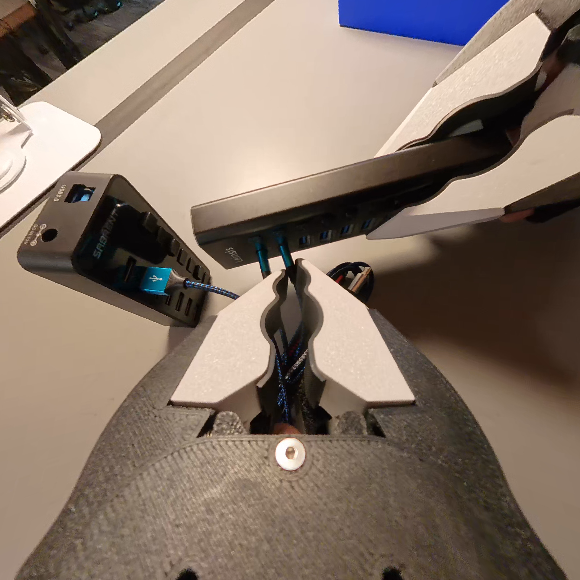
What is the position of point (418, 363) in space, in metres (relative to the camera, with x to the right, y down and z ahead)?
(0.039, 0.022, 0.074)

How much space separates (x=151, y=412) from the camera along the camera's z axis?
0.062m

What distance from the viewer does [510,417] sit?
0.474 ft

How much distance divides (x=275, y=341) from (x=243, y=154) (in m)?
0.199

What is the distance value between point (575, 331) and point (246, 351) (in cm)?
21.3

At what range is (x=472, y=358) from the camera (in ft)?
0.520

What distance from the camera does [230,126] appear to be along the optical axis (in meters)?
0.272

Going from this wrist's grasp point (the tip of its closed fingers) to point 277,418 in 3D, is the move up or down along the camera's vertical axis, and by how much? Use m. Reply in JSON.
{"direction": "down", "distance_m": 0.098}

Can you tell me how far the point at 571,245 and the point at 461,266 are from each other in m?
0.079

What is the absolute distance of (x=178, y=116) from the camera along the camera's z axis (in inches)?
11.38

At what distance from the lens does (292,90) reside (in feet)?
0.927

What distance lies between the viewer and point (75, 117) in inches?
12.03

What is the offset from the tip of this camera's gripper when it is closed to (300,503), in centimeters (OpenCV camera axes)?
(0.2, 5.4, -10.9)

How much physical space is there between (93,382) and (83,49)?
3552 millimetres

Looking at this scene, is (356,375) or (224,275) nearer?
(356,375)

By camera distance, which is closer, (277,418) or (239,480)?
(239,480)

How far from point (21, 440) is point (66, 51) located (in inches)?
79.96

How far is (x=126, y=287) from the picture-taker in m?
0.118

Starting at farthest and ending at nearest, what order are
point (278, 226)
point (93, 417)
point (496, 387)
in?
point (93, 417) → point (496, 387) → point (278, 226)

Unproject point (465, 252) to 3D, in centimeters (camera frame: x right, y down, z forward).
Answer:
(13.4, -2.8, 18.6)

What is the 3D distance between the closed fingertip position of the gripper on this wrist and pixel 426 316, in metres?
0.104

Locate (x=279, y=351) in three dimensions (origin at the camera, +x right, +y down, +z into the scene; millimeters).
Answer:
(-7, 42, 167)

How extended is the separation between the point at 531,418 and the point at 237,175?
290 mm

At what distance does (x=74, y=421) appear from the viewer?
17.3cm

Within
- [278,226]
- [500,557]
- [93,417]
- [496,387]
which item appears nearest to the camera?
[500,557]

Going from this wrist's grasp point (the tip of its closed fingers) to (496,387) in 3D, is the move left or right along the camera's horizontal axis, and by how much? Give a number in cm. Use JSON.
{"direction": "right", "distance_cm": 12.8}
